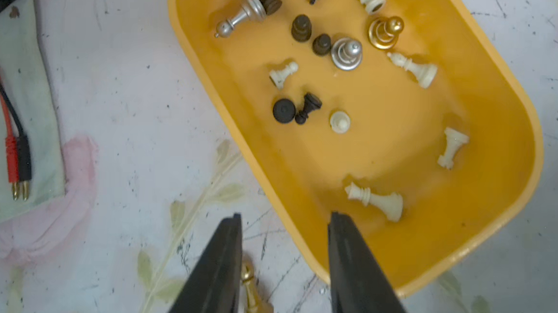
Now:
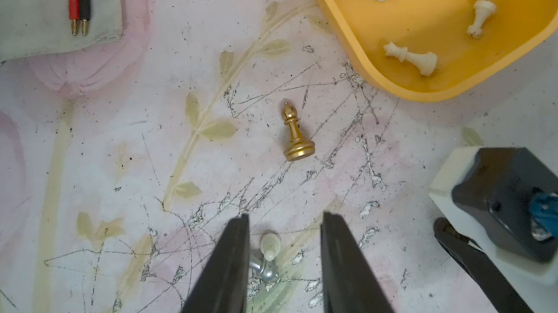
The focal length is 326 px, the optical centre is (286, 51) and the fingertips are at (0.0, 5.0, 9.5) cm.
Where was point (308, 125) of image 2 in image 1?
[268, 278]
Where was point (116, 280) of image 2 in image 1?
out of view
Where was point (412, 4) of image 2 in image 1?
[376, 134]
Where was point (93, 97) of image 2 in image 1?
[41, 262]
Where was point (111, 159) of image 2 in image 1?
out of view
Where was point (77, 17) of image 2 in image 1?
[17, 179]
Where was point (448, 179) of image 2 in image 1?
out of view
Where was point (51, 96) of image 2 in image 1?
out of view
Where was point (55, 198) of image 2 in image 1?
out of view
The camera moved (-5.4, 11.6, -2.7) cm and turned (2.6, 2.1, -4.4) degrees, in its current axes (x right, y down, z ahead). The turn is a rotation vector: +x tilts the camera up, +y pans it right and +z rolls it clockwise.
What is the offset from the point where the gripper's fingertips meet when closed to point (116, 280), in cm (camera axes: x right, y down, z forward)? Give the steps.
Match in image 1: out of view, so can't triangulate
Estimated depth: about 24.5 cm
Right of the camera: about -12.8 cm
Down from the camera: about 16.2 cm
Offset = (right, down, depth) - fingertips = (-12.8, 16.2, 24.5) - (0.0, 5.0, 9.5) = (-12.8, 11.2, 15.0) cm
If I closed now, would that point be between the fingertips? no
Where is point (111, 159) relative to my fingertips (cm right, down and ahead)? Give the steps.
Match in image 1: out of view, so can't triangulate
Estimated depth: about 26.0 cm
Right of the camera: about -13.9 cm
Down from the camera: about 8.1 cm
Offset = (right, down, depth) - fingertips = (-13.9, 8.1, 26.0) - (0.0, 5.0, 9.5) = (-13.9, 3.1, 16.5) cm
If I closed now, would that point be between the fingertips? no
